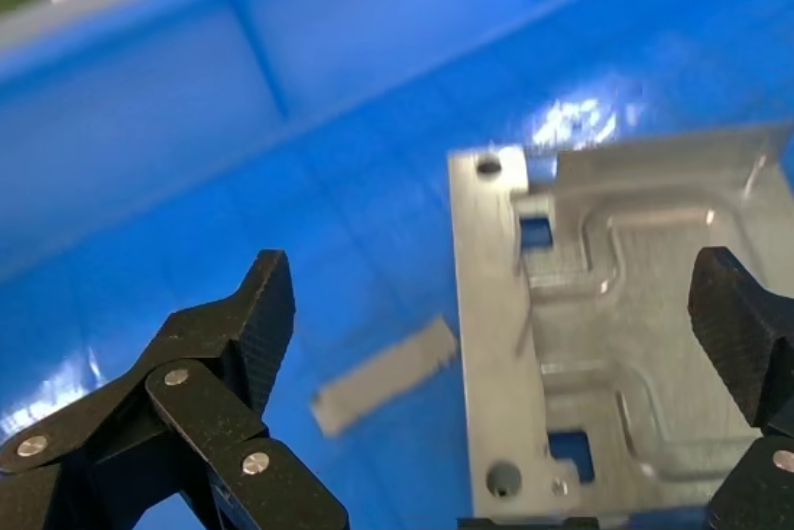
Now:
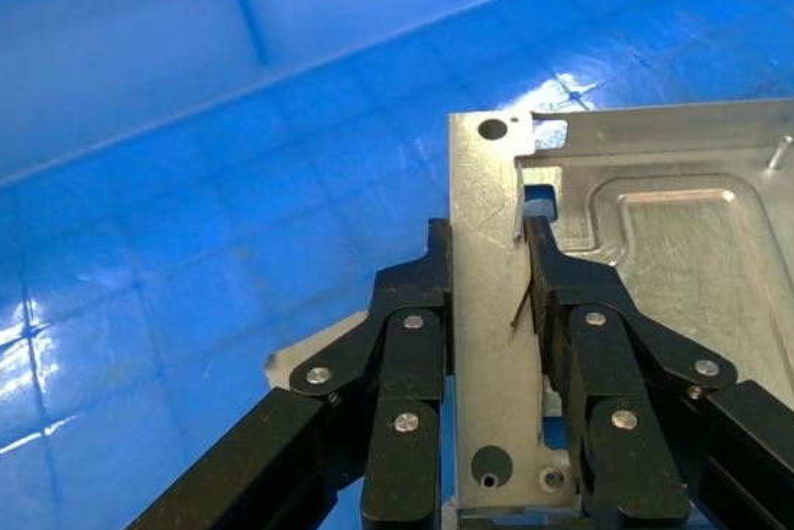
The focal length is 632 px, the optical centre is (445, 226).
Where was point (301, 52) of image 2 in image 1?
[317, 104]
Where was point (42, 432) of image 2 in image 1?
hidden
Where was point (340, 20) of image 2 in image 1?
[351, 72]
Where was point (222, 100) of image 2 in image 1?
[246, 155]
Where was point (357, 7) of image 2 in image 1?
[366, 59]
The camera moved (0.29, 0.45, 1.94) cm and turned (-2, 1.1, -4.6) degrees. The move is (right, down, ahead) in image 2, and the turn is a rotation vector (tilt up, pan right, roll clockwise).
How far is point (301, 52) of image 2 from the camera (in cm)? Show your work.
Same point in image 1: (317, 104)
Lens distortion: small
Without the rotation = (317, 104) rotated by (2, -1.1, 4.6) degrees = (315, 70)
Parallax in y = 70 - 52 = 18 px
Pixels from centre = 70 - 226 = -156 px
Depth = (focal length × move down - pixels from centre × move ahead) / parallax = (632 × 0.45 - (-156) × 1.94) / 18 = (284.4 - (-302.64)) / 18 = 587.04 / 18 = 32.6 cm
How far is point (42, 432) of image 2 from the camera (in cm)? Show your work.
Same point in image 1: hidden, so can't triangulate
Estimated depth ≈ 22.0 cm
